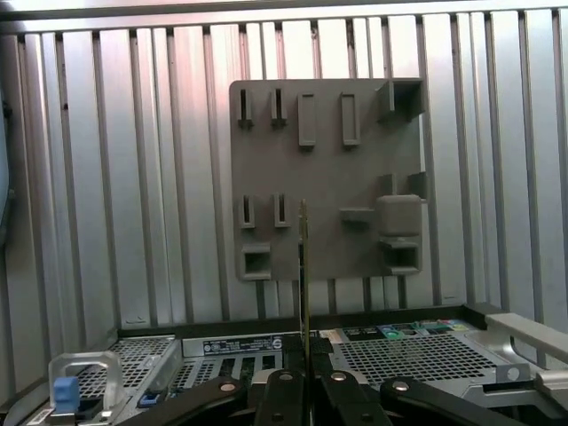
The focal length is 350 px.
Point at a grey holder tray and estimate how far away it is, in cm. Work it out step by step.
Pixel: (334, 144)
Edge pixels: (326, 80), (331, 277)
Size in the image = √((331 - 326)² + (277 - 80)²) = 197 px
True size ≈ 21.5 cm
Distance = focal length × true size / size in the image = 350 × 21.5 / 197 = 38.2 cm
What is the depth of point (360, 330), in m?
0.363
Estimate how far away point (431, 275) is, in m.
0.395
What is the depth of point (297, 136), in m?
0.378
